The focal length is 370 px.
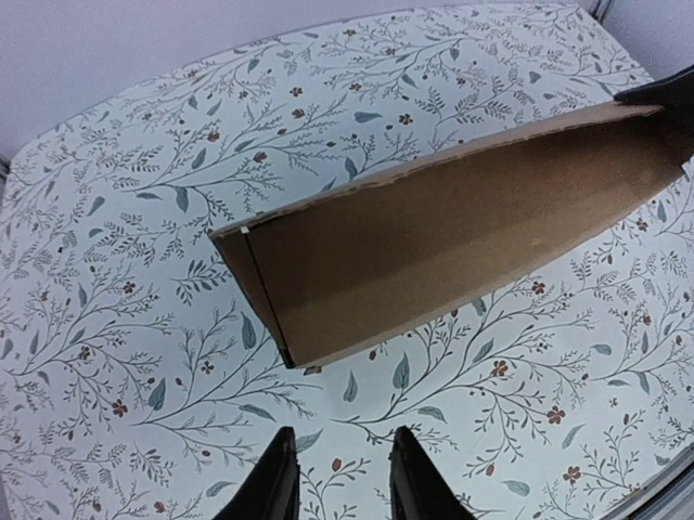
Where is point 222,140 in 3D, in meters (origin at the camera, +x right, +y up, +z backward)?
(-0.143, 0.135, -0.410)

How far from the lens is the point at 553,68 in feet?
1.440

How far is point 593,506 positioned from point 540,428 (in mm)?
109

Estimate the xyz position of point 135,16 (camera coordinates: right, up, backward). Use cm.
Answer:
(-28.2, 32.1, -37.4)

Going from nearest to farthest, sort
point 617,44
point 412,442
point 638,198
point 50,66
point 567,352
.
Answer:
point 412,442, point 638,198, point 567,352, point 50,66, point 617,44

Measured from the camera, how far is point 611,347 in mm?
294

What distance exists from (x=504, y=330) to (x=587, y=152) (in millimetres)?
189

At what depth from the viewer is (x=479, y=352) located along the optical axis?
1.000ft

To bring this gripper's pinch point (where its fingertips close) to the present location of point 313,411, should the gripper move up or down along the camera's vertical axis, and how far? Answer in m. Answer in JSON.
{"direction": "down", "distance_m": 0.081}

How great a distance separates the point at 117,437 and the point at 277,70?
1.562 feet

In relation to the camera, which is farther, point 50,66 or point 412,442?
point 50,66

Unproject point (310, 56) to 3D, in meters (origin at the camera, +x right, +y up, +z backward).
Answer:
(-0.045, 0.271, -0.458)

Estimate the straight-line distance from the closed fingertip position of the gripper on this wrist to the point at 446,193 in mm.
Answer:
118

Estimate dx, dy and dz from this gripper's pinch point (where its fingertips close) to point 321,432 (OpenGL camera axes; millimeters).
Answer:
(-19, -98, -195)

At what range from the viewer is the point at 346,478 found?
27.1 cm

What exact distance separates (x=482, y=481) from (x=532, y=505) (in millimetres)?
59

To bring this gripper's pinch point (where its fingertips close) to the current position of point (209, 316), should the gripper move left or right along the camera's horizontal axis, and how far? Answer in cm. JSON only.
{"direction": "left", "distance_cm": 12.6}

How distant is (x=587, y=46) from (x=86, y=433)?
886 mm

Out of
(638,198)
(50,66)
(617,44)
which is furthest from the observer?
(617,44)

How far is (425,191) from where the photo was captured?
162mm

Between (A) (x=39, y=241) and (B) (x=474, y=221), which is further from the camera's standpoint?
(A) (x=39, y=241)

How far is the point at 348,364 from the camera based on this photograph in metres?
0.308

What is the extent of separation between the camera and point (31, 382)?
30.8cm

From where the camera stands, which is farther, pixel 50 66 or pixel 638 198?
pixel 50 66

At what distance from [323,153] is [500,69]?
28.2cm

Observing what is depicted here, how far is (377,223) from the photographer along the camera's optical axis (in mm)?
158

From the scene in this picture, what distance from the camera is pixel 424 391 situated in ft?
0.970
